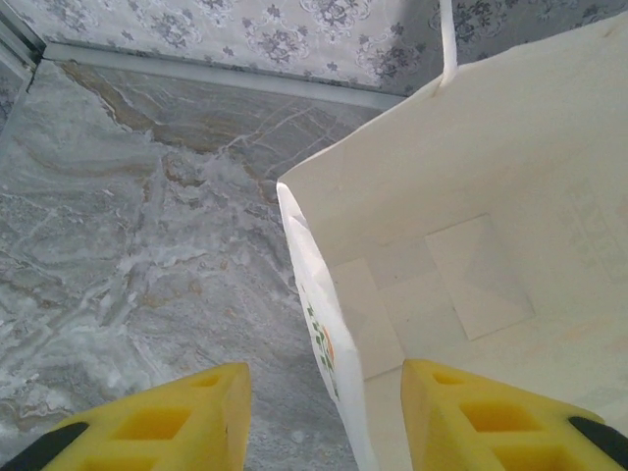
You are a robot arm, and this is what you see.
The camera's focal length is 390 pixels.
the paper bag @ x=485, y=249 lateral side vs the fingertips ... Right.
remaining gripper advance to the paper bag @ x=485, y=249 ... 23 centimeters.
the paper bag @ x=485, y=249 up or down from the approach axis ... Down.
